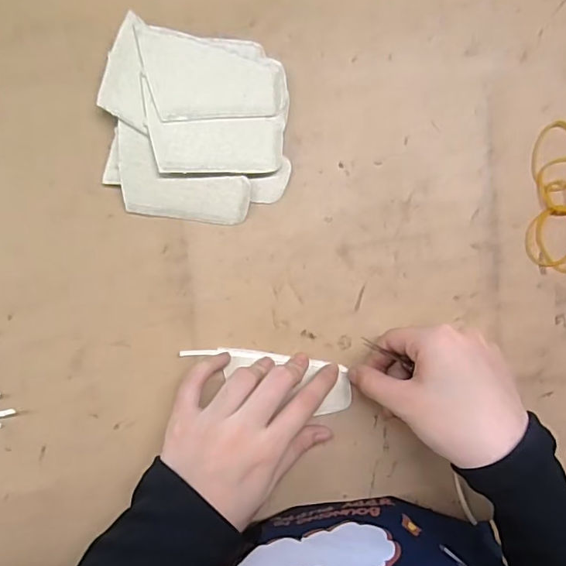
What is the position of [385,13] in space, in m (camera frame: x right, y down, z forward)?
(0.069, -0.179, 0.374)

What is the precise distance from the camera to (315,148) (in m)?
0.37

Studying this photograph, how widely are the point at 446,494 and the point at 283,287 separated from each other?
192mm

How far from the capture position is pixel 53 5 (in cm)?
35.8

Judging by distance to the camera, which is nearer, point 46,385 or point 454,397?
point 454,397

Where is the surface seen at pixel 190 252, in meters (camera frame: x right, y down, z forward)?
(-0.062, -0.019, 0.362)

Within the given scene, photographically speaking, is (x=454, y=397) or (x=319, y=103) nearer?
(x=454, y=397)

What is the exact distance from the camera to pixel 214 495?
302mm

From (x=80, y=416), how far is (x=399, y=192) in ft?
0.89

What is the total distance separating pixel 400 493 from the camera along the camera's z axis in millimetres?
368

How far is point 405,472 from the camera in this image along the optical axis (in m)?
0.37

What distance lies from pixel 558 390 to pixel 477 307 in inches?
3.52

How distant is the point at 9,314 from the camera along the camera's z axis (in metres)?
0.35

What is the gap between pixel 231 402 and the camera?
318 mm

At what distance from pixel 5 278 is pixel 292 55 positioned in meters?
0.24

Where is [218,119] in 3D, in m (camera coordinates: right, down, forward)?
(-0.041, -0.102, 0.348)

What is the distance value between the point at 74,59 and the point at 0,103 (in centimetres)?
5.5

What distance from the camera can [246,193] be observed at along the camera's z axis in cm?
36.1

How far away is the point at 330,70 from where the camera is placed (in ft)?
1.22

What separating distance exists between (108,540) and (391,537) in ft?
0.59
